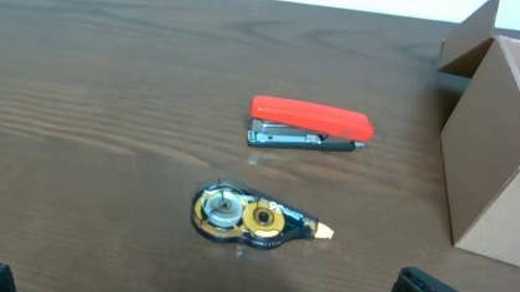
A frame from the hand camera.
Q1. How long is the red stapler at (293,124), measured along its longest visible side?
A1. 4 inches

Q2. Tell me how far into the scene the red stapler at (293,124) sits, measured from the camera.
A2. 13 inches

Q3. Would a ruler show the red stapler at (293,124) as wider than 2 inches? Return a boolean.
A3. False

